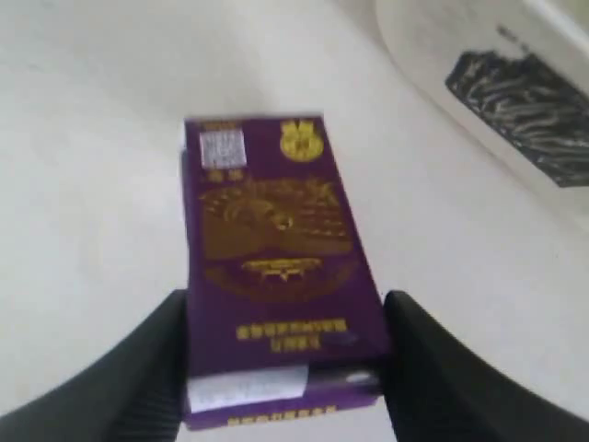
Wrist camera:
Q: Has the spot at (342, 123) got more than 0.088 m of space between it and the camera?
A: Yes.
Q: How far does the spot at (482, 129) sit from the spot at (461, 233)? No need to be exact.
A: Around 4 cm.
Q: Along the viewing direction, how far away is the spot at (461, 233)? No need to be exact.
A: Around 18 cm.
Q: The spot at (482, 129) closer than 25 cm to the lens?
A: Yes.
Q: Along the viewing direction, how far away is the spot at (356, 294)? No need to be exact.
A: Around 10 cm.
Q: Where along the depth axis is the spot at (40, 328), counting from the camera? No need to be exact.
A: Around 20 cm.
